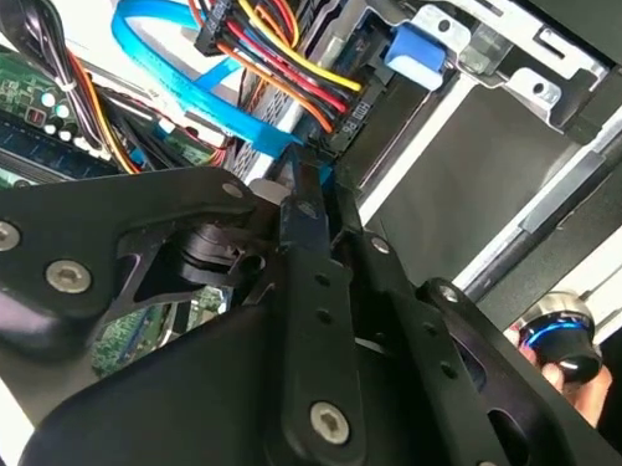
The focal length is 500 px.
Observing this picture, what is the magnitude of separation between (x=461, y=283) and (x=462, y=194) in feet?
0.215

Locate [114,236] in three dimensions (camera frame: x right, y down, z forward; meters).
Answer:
(-0.032, 0.001, 0.078)

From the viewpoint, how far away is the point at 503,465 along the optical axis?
7.3 centimetres

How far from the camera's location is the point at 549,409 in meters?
0.097

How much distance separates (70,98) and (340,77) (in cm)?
14.5

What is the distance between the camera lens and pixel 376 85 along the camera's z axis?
0.461ft

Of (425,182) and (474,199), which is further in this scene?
(425,182)

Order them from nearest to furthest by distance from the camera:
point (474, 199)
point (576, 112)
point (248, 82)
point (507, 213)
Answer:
1. point (576, 112)
2. point (507, 213)
3. point (474, 199)
4. point (248, 82)

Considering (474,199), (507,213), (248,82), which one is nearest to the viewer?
(507,213)

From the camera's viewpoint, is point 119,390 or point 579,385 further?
point 579,385

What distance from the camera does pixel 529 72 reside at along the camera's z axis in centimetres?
14.3

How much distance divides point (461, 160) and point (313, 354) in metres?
0.189

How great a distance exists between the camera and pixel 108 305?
0.224ft

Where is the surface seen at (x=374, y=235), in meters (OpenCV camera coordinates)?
(0.017, 0.001, 0.132)

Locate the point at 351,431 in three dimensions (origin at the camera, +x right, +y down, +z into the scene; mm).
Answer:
(5, 25, 65)

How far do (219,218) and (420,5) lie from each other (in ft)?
0.263

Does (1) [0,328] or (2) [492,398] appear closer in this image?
(1) [0,328]

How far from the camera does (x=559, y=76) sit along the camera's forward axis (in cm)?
14.3

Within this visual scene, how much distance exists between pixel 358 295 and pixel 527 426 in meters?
0.042

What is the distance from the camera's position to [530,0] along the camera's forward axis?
118 millimetres

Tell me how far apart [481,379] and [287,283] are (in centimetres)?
5.1

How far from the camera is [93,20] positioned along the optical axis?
0.269 meters

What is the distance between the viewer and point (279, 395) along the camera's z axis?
65 millimetres
